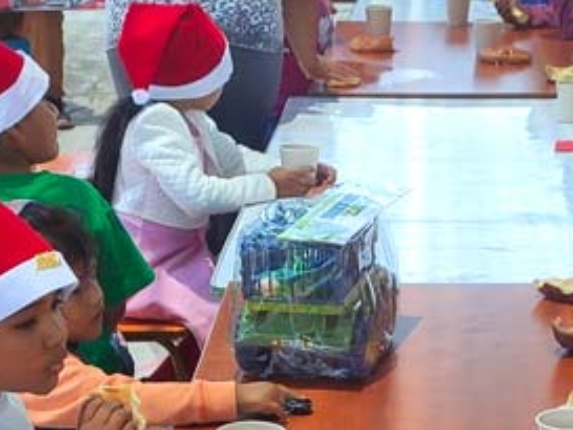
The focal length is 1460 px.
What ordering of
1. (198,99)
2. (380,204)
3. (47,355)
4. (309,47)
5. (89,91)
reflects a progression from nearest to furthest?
1. (47,355)
2. (380,204)
3. (198,99)
4. (309,47)
5. (89,91)

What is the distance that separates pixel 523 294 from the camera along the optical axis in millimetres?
3337

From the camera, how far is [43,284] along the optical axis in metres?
2.43

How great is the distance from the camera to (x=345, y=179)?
4.13 metres

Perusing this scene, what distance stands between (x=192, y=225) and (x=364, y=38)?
1801mm

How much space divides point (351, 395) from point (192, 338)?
1.19 metres

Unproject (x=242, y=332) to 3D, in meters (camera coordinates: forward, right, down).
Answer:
(2.92, -0.09, 0.23)

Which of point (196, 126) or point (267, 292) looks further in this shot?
point (196, 126)

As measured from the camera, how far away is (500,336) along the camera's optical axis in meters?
3.10

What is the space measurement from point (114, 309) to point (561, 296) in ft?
3.43

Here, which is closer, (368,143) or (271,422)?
(271,422)

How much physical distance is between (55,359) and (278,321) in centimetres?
53

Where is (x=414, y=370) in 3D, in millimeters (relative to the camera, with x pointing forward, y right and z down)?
(2956, 259, 315)

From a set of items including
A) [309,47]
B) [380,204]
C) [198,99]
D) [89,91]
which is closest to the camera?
[380,204]

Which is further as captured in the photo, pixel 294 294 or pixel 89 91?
pixel 89 91

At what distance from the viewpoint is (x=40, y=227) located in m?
2.94

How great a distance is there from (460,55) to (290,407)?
3.01 metres

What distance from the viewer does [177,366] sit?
3938 millimetres

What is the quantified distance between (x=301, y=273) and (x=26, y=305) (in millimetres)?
600

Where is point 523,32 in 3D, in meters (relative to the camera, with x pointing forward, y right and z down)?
(5.97, 0.97, -0.75)

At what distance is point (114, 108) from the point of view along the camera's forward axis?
4087mm

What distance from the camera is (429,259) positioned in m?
3.60

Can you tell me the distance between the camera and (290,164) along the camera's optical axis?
160 inches
